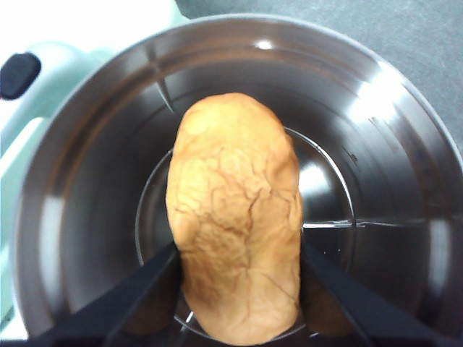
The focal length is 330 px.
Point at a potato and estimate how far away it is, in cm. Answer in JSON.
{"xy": [235, 217], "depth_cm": 10.6}
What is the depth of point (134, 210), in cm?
17.7
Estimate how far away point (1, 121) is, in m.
0.133
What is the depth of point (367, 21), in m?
0.264
